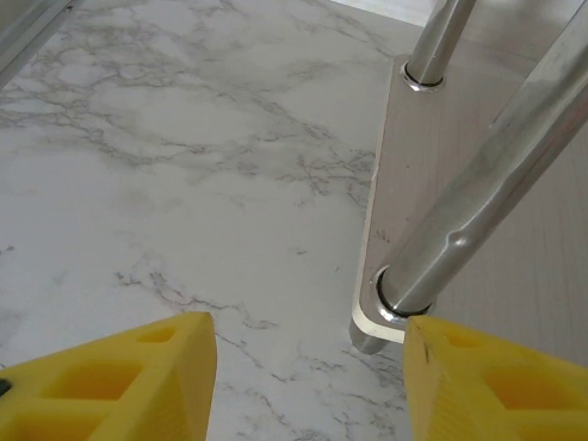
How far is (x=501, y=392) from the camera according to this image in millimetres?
71

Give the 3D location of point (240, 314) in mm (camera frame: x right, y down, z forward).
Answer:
(-31, 54, 276)

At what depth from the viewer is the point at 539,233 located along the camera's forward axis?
253 mm

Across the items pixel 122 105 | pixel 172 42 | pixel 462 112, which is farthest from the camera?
pixel 172 42

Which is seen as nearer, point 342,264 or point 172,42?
point 342,264

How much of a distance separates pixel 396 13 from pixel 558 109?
37.9 centimetres

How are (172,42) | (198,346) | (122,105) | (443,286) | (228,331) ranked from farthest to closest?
(172,42) → (122,105) → (228,331) → (443,286) → (198,346)

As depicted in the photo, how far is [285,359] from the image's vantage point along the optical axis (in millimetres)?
266

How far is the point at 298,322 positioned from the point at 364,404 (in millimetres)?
57

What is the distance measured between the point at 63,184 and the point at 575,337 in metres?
0.307

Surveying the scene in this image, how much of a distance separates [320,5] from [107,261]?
1.029ft

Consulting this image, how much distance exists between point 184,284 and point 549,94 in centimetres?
22.5

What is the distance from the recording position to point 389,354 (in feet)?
0.903

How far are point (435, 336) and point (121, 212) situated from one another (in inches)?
10.17

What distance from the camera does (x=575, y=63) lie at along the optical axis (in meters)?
0.100

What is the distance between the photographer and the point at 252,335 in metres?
0.271

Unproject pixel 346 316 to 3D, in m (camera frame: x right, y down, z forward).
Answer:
(0.032, 0.057, 0.284)

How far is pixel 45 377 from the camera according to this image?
68 millimetres

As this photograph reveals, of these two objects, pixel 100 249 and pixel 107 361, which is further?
pixel 100 249

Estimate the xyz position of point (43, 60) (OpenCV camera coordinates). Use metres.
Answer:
(-0.194, -0.124, 0.357)

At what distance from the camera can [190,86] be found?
1.193 ft

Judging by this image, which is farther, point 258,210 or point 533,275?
point 258,210

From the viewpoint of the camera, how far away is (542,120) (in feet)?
0.368
